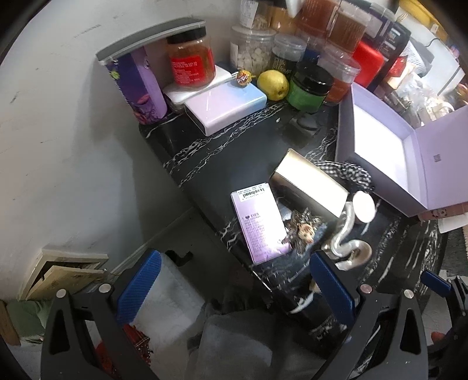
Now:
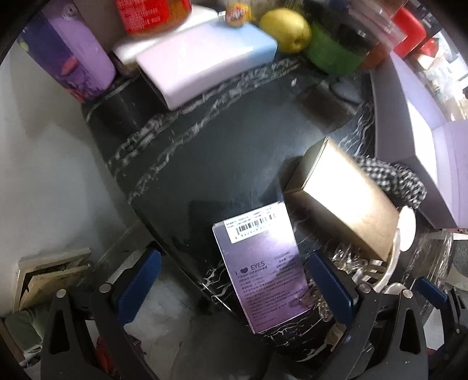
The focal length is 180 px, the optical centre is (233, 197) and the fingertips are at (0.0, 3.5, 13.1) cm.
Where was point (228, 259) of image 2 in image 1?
[238, 210]
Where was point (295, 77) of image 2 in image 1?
[278, 117]
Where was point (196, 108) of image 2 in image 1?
[220, 136]
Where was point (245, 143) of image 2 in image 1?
[248, 156]
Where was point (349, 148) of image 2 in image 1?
[313, 158]
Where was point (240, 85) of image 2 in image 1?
[245, 123]
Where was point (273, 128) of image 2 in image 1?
[264, 148]
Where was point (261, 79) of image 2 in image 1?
[258, 119]
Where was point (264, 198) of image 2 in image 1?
[258, 182]
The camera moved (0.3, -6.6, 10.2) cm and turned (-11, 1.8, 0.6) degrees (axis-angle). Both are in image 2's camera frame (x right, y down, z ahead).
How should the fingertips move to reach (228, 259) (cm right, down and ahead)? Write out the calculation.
Match in image 1: (238, 210)
Lens distortion: small
Without the rotation = (238, 210) rotated by (11, -1.8, -0.6) degrees = (232, 175)
Parallax in y = 175 - 259 = -84 px
Pixels from centre = 175 - 197 = -22 px
Depth = (focal length × move down - pixels from centre × move ahead) / parallax = (180 × (-6.6) - (-22) × 10.2) / (-84) = (-1188 - (-224.4)) / (-84) = -963.6 / (-84) = 11.5 cm
Right of the camera = (x - centre x) × depth / focal length = (228 - 233) × 11.5 / 180 = -0.3 cm
Down from the camera = (y - centre y) × depth / focal length = (259 - 197) × 11.5 / 180 = 4.0 cm
Offset = (right, down, depth) - fingertips = (-0.3, 4.0, 11.5) - (0.0, 3.5, 13.1) = (-0.3, 0.5, -1.6) cm
If I closed now, would that point be between the fingertips? yes
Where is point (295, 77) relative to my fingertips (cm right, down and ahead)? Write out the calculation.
Match in image 1: (278, 117)
Lens distortion: too large to triangulate
Estimated depth ≈ 15.2 cm
Right of the camera ≈ 6.6 cm
Down from the camera ≈ -12.8 cm
Offset = (right, down, depth) - fingertips = (6.6, -12.8, 15.2) - (0.0, 3.5, 13.1) = (6.6, -16.3, 2.1) cm
If I closed now, would that point be between the fingertips? no
